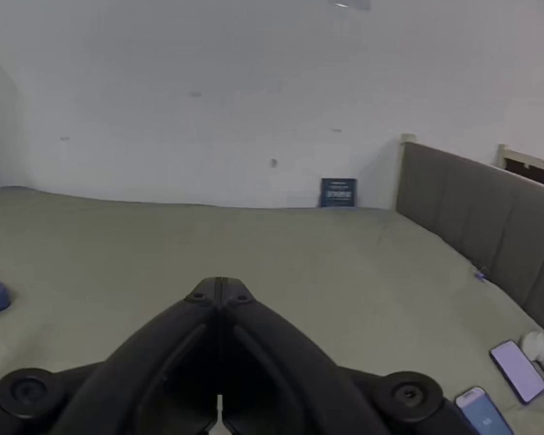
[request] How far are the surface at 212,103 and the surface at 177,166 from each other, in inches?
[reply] 12.1 in
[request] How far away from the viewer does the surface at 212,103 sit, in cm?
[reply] 102.9 cm
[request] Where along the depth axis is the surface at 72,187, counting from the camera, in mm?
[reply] 1078 mm
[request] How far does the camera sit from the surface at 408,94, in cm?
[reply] 111.4 cm
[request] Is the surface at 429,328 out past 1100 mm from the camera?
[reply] No
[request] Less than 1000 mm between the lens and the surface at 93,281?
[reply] Yes
